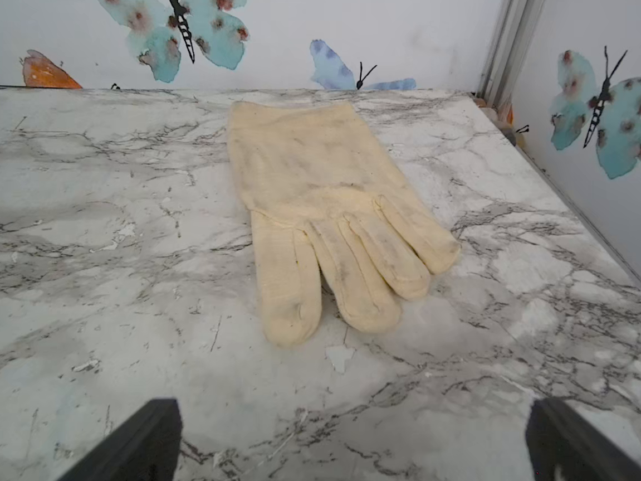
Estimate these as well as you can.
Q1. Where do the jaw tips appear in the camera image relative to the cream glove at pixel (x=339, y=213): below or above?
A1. Below.

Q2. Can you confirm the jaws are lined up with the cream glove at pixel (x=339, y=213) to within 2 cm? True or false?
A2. False

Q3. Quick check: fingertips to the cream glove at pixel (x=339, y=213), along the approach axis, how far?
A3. Approx. 17.2 cm.

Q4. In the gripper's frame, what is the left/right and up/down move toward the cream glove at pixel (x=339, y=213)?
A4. Left: 0.5 cm, down: 3.2 cm.

